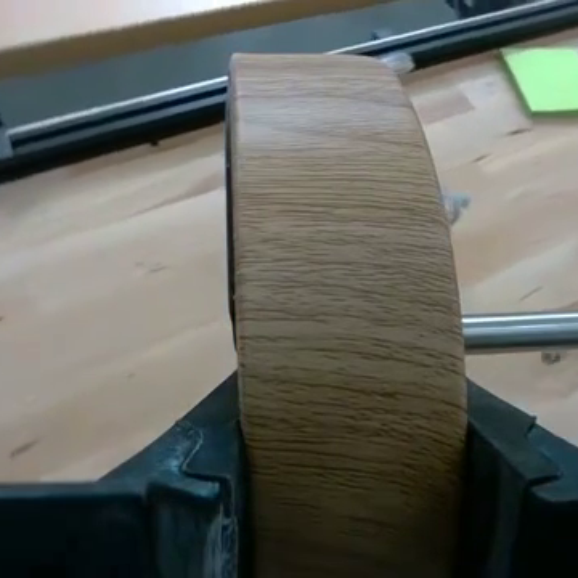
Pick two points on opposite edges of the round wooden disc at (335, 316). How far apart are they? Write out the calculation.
Real span ≈ 3.4 cm
Endpoints: (232, 324), (458, 308)
Span in the image = sqrt((458 - 232)^2 + (324 - 308)^2) = 227 px
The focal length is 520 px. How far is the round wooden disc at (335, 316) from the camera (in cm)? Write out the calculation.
Depth = focal length * real span / span in the image = 520 * 3.4 / 227 = 7.8 cm
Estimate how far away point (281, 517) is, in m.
0.074
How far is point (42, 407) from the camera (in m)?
0.269
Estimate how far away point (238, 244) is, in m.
0.081
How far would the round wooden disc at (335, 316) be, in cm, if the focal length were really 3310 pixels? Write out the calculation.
Depth = focal length * real span / span in the image = 3310 * 3.4 / 227 = 49.6 cm
